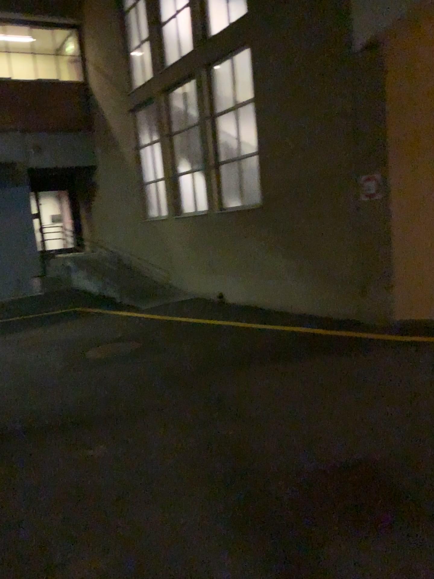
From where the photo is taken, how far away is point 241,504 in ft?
8.65

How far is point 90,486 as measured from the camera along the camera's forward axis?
119 inches

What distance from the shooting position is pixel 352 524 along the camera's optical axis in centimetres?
238

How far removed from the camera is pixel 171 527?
249 centimetres

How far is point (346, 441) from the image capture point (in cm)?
327

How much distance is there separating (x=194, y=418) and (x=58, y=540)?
5.23 ft

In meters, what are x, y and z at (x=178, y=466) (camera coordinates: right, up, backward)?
(-0.25, -1.20, -3.14)

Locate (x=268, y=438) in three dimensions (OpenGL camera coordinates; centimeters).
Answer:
(38, -111, -342)

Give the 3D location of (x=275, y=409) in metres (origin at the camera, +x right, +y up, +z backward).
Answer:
(0.49, -1.04, -3.94)

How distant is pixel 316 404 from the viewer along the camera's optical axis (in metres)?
3.93

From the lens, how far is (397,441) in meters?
3.21

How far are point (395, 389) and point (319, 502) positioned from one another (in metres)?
1.81

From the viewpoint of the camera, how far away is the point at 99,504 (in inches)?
110

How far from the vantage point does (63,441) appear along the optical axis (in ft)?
12.4
